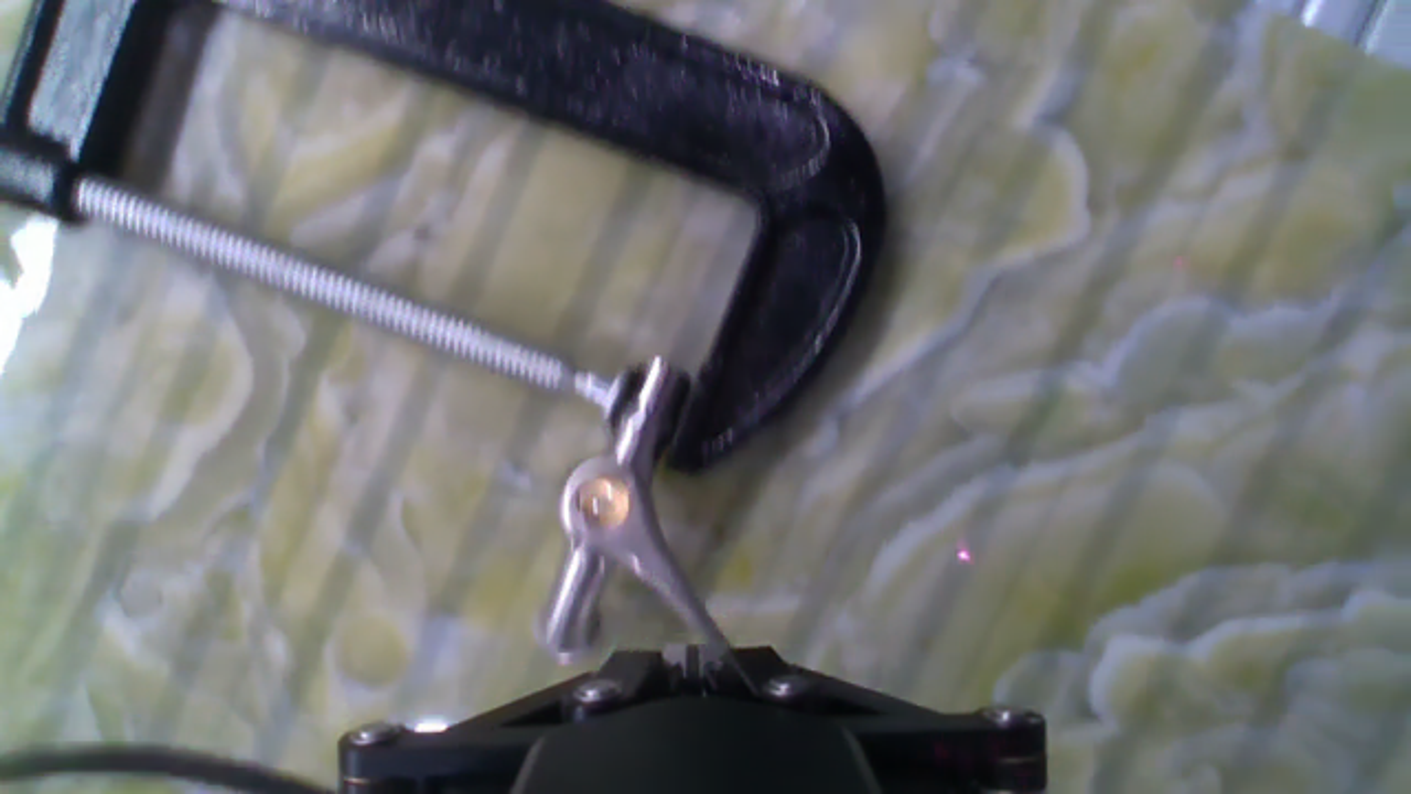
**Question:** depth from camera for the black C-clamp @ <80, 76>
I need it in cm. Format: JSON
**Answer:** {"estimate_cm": 33.1}

